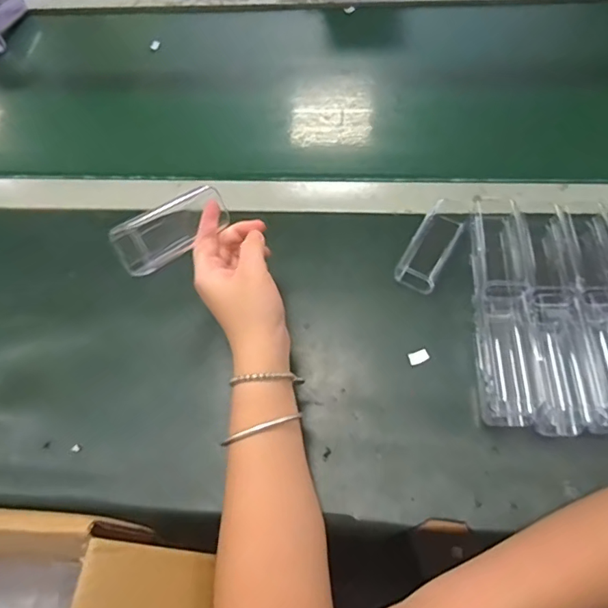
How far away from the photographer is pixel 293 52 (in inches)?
28.58

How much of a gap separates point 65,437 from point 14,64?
66.7cm

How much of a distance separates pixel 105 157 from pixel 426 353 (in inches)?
20.98

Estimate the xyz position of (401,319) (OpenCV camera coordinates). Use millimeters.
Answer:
(92, 14, 458)

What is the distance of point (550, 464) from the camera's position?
1.251 feet

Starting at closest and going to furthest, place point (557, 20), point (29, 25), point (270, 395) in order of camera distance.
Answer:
point (270, 395) → point (557, 20) → point (29, 25)

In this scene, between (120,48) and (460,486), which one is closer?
(460,486)

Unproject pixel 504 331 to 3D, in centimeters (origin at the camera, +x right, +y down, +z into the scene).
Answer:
(17.5, 2.3, 41.4)

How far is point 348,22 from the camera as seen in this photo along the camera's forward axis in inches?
29.37

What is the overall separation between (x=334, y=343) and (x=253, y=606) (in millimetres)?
209

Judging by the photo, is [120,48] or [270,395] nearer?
[270,395]

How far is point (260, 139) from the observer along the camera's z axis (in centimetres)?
67.5

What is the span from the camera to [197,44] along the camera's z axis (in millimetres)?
748

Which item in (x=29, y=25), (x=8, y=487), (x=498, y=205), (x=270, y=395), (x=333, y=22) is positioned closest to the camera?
(x=270, y=395)

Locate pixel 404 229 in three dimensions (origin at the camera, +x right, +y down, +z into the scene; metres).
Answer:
(0.107, -0.079, 0.506)

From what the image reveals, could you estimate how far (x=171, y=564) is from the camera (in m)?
0.34

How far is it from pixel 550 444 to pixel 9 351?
48.9 cm

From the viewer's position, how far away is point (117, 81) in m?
0.75

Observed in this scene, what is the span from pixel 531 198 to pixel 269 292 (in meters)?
0.32

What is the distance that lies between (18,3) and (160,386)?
77.1 cm

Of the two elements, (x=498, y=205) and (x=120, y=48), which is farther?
(x=120, y=48)

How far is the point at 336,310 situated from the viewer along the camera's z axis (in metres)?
0.47

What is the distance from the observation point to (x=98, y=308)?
513 mm
